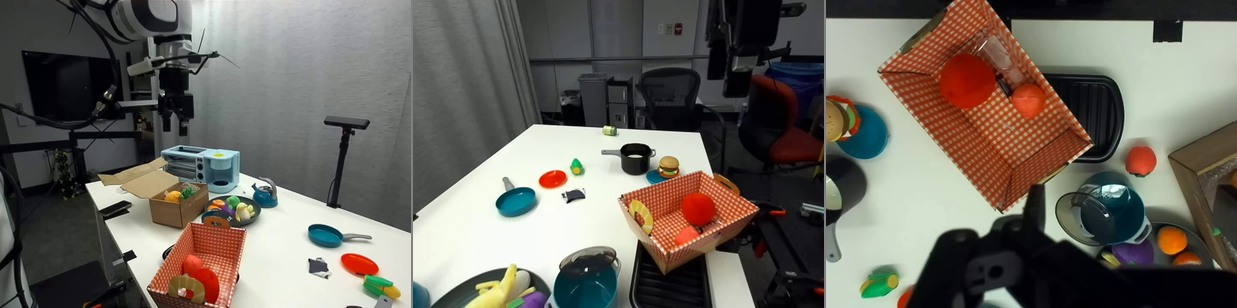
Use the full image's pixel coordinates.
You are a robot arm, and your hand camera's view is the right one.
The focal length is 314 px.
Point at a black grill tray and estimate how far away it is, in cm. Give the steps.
Position in the image: (1107, 116)
Endpoints: (1078, 74), (1109, 158)
Size in pixels = √((1109 - 1078)² + (158 - 74)²) = 90 px
Actual size ≈ 15.6 cm
Depth = focal length × actual size / size in pixels = 314 × 15.6 / 90 = 54.4 cm
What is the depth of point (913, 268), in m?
0.651
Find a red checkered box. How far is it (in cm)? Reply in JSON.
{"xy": [951, 145], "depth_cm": 46.7}
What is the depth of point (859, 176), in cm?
58.2
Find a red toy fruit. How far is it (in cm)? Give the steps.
Position in the image: (1140, 160)
Endpoints: (1125, 161), (1156, 161)
Size in pixels = 1156 - 1125 = 31 px
Actual size ≈ 5.4 cm
Depth = focal length × actual size / size in pixels = 314 × 5.4 / 31 = 54.7 cm
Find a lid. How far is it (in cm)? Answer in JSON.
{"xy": [1084, 218], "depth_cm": 54.0}
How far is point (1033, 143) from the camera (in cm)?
53.8
